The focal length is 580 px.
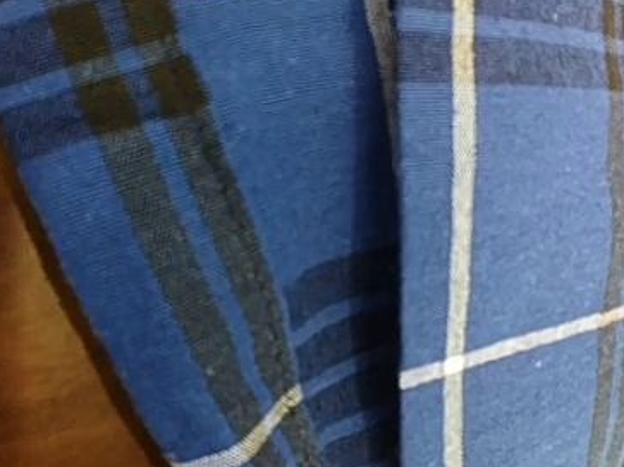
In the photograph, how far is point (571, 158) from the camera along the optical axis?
95 mm

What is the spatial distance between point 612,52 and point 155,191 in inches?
3.55

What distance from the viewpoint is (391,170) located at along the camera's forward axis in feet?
0.28

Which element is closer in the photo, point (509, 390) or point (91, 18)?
point (91, 18)

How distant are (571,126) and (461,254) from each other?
0.107 ft

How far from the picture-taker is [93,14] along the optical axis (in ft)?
0.22

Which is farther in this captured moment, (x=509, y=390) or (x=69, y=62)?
(x=509, y=390)

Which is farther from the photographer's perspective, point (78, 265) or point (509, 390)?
point (509, 390)

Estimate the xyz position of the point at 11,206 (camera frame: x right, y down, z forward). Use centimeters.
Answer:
(-4.1, -0.4, 7.2)

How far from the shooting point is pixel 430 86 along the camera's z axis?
0.08m

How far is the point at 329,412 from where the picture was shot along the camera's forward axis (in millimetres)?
89

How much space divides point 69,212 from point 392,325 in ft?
0.17

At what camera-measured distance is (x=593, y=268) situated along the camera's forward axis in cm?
10.1

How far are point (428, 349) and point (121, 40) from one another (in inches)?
2.49

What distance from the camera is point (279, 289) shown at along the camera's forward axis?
83 mm

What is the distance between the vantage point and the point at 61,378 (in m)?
0.08

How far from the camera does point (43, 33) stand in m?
0.07

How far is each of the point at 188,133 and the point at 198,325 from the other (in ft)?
0.08

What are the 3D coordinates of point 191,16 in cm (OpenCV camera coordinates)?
(-1.6, -2.9, 7.3)

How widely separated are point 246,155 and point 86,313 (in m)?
0.03

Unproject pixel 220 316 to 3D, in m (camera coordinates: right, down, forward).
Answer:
(-0.012, 0.011, 0.077)
